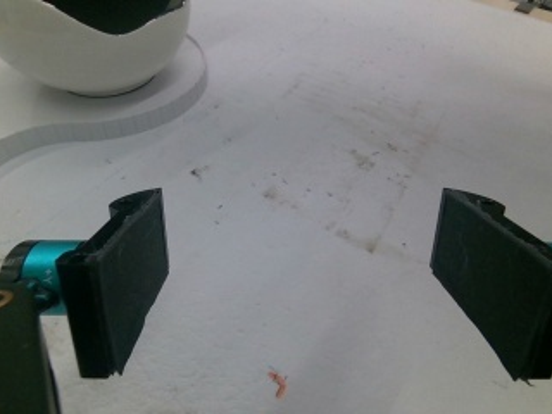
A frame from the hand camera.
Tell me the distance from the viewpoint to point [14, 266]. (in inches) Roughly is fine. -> 3 in.
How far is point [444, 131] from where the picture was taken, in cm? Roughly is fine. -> 30 cm.
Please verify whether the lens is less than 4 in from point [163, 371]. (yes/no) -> No.
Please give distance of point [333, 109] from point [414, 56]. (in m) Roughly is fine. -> 0.14 m.
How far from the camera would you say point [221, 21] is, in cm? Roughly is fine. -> 40 cm.
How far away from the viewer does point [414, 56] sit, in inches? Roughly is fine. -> 15 in.
